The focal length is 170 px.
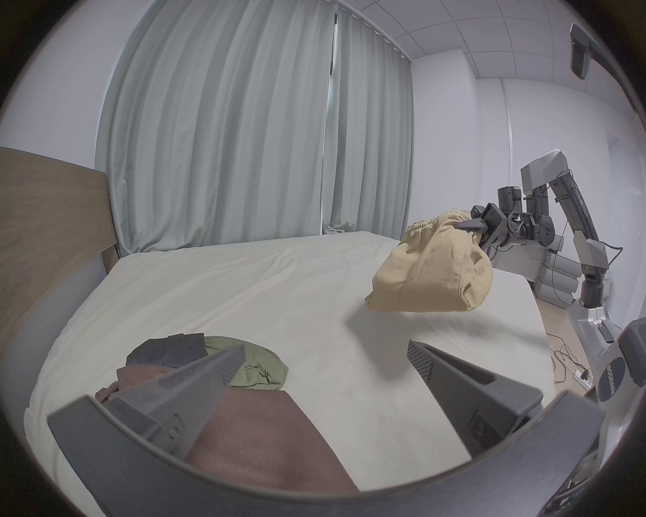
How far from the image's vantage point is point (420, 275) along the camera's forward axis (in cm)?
22.0

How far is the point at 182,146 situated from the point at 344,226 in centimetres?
138.6

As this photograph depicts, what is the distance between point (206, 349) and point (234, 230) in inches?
38.61

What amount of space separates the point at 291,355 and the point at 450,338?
36.1 centimetres

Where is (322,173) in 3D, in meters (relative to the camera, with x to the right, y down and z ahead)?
(-0.001, -0.680, 1.318)

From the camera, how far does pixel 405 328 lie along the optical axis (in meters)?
0.38

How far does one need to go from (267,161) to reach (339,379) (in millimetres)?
1213

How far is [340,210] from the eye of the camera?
1519 mm

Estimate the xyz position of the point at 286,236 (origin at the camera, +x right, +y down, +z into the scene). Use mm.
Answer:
(-279, -170, 1315)

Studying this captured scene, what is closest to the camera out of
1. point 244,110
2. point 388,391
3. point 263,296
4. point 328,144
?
point 388,391

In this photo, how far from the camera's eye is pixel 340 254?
922 mm

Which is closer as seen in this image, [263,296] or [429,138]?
[263,296]

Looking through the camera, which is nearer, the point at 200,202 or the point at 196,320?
the point at 196,320

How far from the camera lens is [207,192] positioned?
0.89 metres

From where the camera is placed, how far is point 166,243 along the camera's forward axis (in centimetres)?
79.8

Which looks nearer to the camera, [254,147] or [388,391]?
[388,391]

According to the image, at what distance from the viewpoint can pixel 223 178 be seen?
0.94 m

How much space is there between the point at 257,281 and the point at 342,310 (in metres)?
0.30

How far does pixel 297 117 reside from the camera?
103.0 cm

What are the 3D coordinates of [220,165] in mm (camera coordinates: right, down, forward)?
(-631, -578, 906)

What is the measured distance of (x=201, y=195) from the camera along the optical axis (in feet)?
2.80

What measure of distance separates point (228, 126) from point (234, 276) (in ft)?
3.10

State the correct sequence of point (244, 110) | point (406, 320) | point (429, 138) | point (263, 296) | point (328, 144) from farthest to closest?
1. point (429, 138)
2. point (328, 144)
3. point (244, 110)
4. point (263, 296)
5. point (406, 320)
